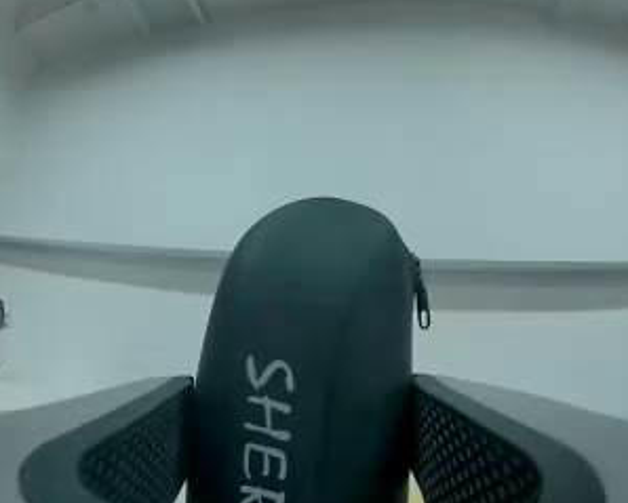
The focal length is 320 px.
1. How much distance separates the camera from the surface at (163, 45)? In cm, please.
About 176.3 centimetres.
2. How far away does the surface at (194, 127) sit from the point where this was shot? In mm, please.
Depth: 1482 millimetres.
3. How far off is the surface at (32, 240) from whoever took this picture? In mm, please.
Approximately 1491 millimetres.
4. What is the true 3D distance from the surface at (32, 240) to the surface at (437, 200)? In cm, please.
216.4 centimetres
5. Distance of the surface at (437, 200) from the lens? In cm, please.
122.0 centimetres from the camera.
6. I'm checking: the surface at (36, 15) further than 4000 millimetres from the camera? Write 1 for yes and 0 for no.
0
